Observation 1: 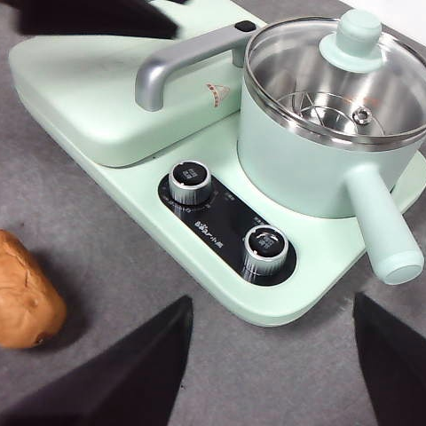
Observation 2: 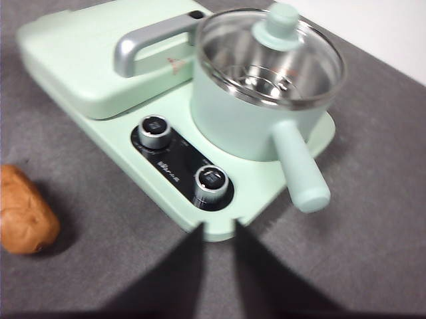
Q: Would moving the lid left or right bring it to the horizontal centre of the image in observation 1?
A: left
